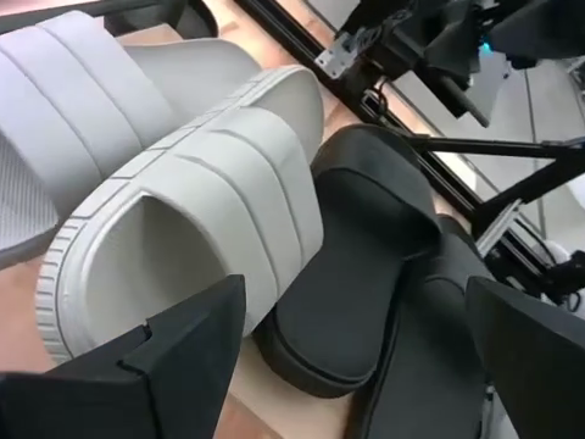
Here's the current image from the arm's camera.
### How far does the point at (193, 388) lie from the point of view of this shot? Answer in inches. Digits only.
2.9

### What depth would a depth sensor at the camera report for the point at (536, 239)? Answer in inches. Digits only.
34.0

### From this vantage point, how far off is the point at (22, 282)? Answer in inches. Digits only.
12.8

